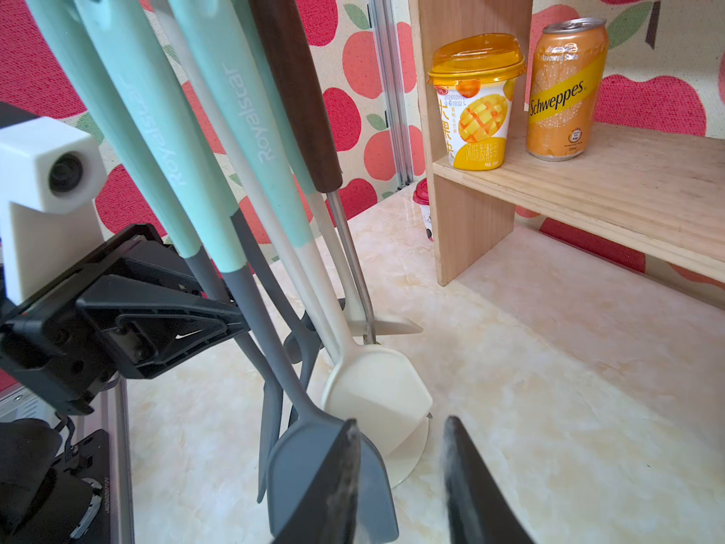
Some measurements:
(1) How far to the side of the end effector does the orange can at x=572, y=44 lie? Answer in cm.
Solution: right 15.6
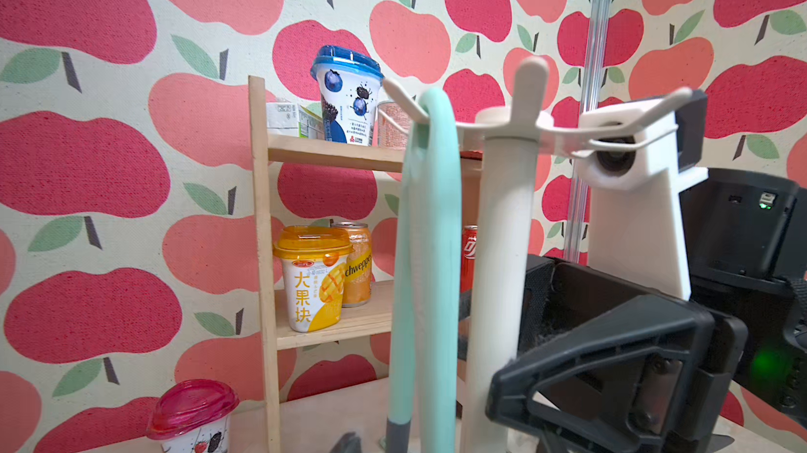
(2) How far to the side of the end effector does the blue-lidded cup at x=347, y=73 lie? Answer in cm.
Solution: left 13.0
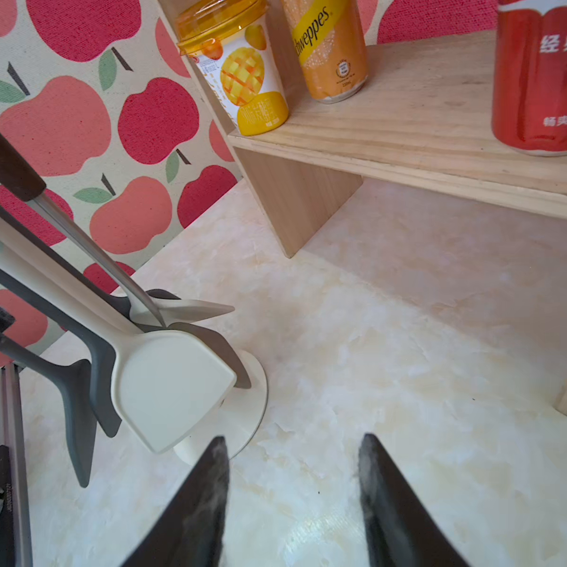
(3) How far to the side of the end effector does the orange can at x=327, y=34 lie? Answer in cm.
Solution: right 3.0
